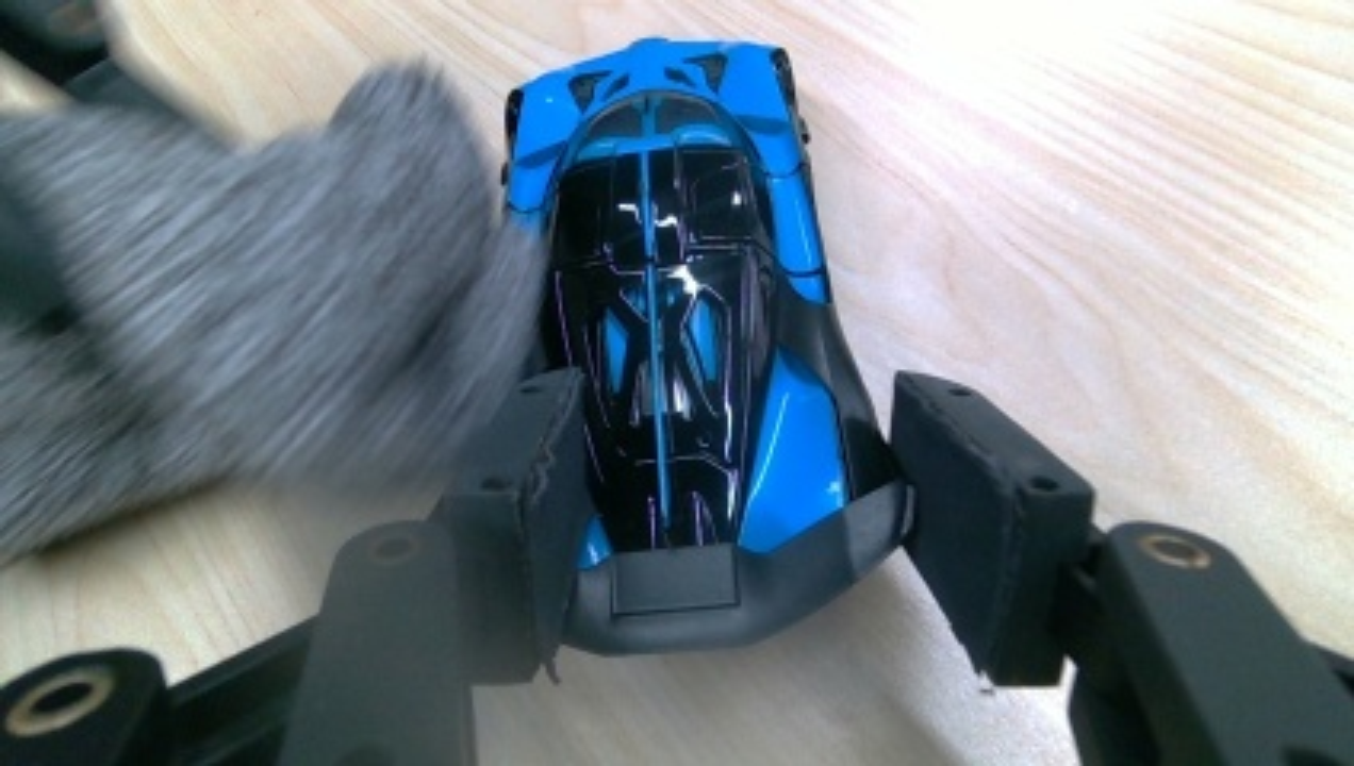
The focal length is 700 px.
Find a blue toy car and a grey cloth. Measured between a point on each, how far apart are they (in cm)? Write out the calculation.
Blue toy car: pixel (748, 489), depth ≈ 10.5 cm
Grey cloth: pixel (301, 279), depth ≈ 10.4 cm
Gap across the image ≈ 7.4 cm
Depth gap = 10.5 - 10.4 = 0.1 cm
Distance = √(gap across the image² + depth gap²) = √(7.4² + 0.1²) = 7.4 cm
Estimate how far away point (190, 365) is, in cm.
9.3
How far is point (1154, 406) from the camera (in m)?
0.131
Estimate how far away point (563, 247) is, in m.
0.130
